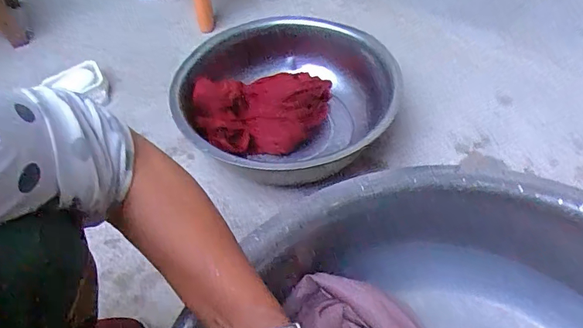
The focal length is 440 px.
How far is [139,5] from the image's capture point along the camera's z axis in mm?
1138

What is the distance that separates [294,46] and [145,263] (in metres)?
0.485

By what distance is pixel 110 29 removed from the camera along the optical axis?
3.667ft

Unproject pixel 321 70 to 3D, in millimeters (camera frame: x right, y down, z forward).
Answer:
(56, -176, 832)

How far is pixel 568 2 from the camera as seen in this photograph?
96.9 cm

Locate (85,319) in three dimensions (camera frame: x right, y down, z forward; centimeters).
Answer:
(-16.8, 12.7, 35.9)

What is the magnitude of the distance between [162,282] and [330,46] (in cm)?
51.6

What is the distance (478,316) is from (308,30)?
56.7 cm

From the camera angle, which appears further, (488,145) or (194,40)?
(194,40)

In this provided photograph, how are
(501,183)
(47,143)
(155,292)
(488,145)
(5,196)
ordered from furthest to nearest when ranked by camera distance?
(488,145) > (155,292) > (501,183) > (47,143) > (5,196)

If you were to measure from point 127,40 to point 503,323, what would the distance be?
1.035 m

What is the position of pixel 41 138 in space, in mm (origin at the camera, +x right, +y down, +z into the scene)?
(-151, -15, 266)

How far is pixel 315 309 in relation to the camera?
481mm

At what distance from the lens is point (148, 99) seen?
3.118ft

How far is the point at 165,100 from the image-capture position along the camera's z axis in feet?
3.067

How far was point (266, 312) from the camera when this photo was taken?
307 mm

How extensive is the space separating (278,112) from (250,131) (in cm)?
6.0

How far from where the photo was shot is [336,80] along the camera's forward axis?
0.816 m

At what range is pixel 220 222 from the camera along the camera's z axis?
1.154 ft

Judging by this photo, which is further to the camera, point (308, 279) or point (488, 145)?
point (488, 145)

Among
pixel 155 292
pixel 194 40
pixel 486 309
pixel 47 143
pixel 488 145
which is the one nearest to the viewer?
pixel 47 143

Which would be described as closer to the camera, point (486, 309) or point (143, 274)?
point (486, 309)

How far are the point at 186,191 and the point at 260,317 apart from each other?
0.114m
